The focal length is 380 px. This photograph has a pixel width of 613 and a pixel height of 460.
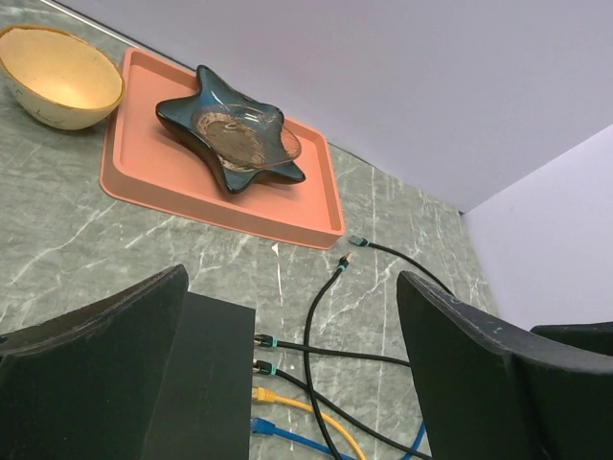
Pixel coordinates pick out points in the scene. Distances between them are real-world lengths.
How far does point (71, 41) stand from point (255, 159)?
243 millimetres

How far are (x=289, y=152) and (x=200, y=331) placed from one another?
0.290 m

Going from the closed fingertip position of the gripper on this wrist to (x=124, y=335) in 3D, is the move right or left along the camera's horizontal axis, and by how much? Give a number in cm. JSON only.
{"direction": "left", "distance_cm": 4.2}

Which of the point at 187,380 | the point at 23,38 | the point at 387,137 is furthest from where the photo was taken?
the point at 387,137

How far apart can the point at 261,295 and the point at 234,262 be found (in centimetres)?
5.3

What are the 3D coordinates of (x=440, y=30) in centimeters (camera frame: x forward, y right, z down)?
(58.9, 21.4, -32.1)

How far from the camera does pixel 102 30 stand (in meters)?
0.533

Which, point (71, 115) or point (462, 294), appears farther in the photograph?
point (462, 294)

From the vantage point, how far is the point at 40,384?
69mm

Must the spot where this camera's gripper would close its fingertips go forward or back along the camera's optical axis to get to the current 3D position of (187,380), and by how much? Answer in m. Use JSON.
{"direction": "forward", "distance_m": 0.185}

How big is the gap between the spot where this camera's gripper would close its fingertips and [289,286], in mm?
356

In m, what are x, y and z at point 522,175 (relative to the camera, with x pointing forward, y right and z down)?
(0.908, 0.530, -0.138)

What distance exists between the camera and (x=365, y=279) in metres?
0.606

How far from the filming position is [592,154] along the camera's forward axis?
80.4cm

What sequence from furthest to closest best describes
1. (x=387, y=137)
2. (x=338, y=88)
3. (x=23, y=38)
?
(x=387, y=137)
(x=338, y=88)
(x=23, y=38)

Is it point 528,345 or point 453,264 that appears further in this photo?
point 453,264

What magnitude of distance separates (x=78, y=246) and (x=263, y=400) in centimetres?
23.9

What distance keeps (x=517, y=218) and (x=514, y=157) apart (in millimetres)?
150

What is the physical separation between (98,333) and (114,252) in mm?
327

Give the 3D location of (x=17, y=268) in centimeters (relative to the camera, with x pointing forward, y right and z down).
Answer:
(32.1, -24.9, 3.1)

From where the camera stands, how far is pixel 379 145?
31.05 inches

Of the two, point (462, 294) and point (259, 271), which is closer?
point (259, 271)

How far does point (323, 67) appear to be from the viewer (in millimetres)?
631

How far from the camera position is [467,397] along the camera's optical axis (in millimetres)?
83

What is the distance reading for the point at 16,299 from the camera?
310 mm

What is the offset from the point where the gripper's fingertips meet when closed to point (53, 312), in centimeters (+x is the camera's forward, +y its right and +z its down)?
(17.1, -21.2, 5.2)

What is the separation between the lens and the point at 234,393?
0.355 m
